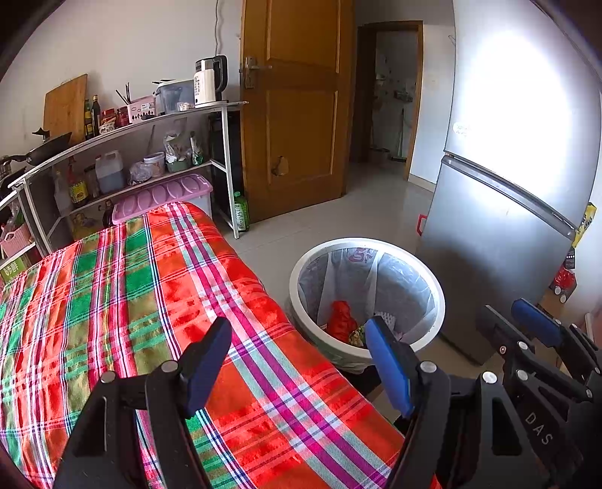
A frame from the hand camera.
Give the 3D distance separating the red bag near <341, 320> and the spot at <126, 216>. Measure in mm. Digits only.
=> 992
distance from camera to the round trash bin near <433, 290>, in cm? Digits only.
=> 32.5
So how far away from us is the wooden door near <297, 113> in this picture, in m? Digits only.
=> 1.141
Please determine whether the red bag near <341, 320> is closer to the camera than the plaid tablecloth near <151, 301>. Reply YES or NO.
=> NO
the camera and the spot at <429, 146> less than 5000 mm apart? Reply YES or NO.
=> YES
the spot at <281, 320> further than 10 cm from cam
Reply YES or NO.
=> YES
